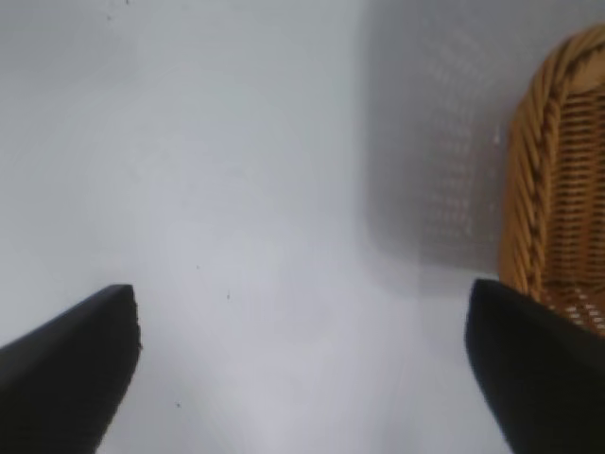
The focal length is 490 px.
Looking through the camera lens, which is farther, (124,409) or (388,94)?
(124,409)

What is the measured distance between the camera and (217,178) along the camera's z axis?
0.995ft

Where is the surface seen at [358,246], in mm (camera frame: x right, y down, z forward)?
(33, 22, 319)

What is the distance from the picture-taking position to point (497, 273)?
32.8 cm

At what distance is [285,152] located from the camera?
0.985 ft

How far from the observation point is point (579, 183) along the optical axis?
0.987ft

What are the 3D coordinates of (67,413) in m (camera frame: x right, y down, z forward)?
(-0.045, 0.037, 0.092)

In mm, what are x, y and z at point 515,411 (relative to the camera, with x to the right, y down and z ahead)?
(43, 42, 103)

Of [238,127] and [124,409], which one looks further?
[124,409]

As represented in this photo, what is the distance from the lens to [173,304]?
0.33m

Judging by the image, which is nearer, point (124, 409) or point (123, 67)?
point (123, 67)

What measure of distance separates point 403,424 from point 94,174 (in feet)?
0.91

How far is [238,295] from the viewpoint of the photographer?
326 mm

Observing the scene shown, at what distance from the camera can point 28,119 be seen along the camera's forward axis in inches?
11.40

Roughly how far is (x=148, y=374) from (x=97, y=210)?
0.12m

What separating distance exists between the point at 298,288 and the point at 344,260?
0.04m

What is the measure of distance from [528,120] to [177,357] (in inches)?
10.37

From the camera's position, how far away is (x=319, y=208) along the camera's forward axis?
31.1 cm

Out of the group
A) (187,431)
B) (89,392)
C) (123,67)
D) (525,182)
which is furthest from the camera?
(187,431)

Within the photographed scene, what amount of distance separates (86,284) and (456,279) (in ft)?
0.80

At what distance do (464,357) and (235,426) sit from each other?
0.565 feet

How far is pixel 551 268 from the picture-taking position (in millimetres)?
316

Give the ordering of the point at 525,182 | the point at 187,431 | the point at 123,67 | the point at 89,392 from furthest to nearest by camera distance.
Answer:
1. the point at 187,431
2. the point at 123,67
3. the point at 525,182
4. the point at 89,392
